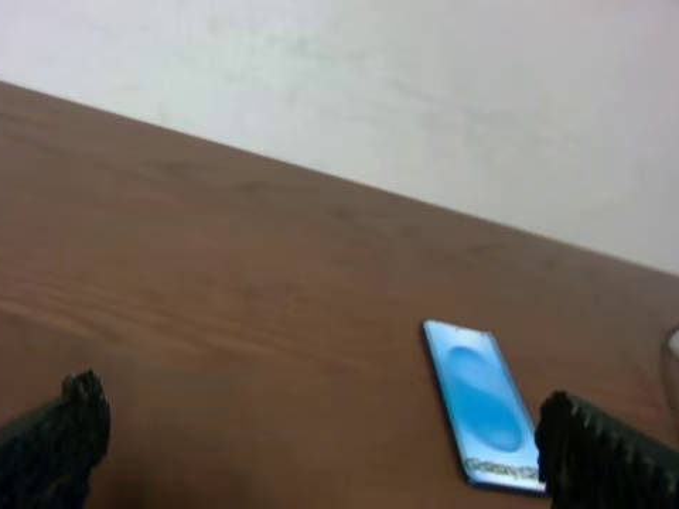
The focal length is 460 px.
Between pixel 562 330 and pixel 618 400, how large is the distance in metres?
0.095

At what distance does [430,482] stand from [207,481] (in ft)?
0.476

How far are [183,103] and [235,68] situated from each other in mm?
78

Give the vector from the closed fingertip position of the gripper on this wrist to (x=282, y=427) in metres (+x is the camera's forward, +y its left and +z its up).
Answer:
(0.197, 0.032, -0.077)

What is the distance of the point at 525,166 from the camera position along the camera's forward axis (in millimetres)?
667

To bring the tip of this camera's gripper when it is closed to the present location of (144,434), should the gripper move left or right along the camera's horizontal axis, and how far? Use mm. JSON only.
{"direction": "left", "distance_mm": 106}

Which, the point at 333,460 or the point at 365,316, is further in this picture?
the point at 365,316

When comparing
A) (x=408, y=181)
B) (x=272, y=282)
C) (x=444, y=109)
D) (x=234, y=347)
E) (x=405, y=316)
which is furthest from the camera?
(x=408, y=181)

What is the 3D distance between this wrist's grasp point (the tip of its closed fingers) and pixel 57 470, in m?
0.049

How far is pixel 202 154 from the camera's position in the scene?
545 millimetres

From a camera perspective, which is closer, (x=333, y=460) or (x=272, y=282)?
(x=333, y=460)

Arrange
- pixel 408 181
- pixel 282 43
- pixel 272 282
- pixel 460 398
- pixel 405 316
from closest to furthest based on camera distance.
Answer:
pixel 460 398 < pixel 272 282 < pixel 405 316 < pixel 282 43 < pixel 408 181

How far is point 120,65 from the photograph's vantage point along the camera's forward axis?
0.519 metres

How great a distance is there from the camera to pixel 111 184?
1.409 ft

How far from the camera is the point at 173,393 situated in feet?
0.924

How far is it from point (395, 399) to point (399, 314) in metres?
0.105

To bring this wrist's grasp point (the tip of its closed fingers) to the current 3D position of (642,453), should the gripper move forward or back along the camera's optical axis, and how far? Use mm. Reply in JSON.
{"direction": "back", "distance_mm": 25}

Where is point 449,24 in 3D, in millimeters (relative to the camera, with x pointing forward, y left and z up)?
(545, -129, 271)

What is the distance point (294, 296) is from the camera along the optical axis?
15.81 inches

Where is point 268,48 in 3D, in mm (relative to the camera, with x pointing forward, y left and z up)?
(532, 84, 240)

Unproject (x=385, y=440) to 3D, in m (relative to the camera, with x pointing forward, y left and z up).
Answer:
(0.315, -0.031, -0.127)

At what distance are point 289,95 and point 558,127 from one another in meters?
0.370

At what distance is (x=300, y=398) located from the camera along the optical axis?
317 mm

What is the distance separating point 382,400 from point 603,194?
0.561 metres

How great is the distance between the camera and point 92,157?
0.454 m

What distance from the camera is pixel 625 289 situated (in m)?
0.715

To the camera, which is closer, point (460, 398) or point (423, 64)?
point (460, 398)
